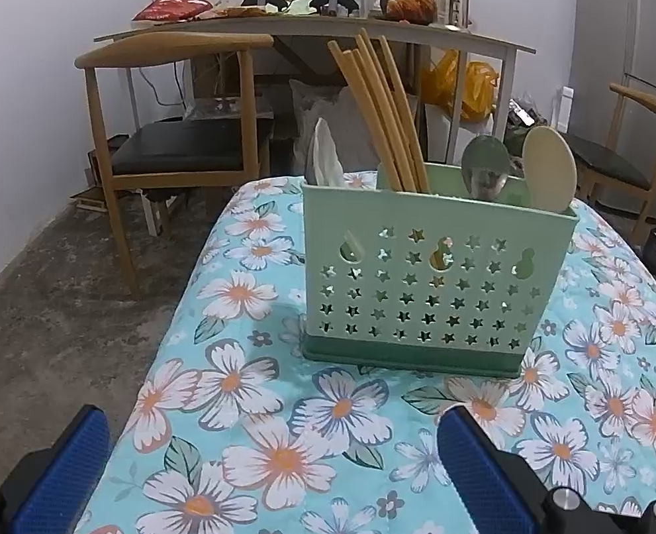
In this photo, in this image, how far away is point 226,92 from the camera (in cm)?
169.1

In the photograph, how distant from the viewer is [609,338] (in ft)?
1.08

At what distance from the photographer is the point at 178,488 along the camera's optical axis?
0.683ft

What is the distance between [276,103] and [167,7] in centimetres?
72.1

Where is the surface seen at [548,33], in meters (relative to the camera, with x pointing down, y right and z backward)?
(-1.381, 1.347, -1.860)

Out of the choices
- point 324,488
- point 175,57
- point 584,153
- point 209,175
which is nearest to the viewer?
point 324,488

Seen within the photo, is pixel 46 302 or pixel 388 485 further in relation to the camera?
pixel 46 302

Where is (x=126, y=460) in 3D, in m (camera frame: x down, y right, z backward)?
(0.127, -0.130, -0.222)

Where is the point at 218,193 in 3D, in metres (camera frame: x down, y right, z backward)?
(-0.309, -0.445, -1.619)

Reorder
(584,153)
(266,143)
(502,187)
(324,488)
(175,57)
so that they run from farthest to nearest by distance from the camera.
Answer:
1. (584,153)
2. (266,143)
3. (175,57)
4. (502,187)
5. (324,488)

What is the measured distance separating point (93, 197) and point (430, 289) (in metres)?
1.74

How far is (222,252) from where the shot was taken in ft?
1.33

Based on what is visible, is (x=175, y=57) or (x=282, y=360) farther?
(x=175, y=57)

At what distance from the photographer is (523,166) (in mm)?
268

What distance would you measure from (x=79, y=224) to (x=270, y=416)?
5.066 ft

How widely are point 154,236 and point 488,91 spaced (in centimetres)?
166.8

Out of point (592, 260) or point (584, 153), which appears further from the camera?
point (584, 153)

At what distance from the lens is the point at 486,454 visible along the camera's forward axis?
0.285 ft

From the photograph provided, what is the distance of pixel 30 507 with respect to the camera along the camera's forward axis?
0.05m

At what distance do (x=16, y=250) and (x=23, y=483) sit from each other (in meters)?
1.61

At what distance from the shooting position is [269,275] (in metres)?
0.38

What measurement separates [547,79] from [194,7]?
6.618 ft

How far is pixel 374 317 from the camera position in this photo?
292mm
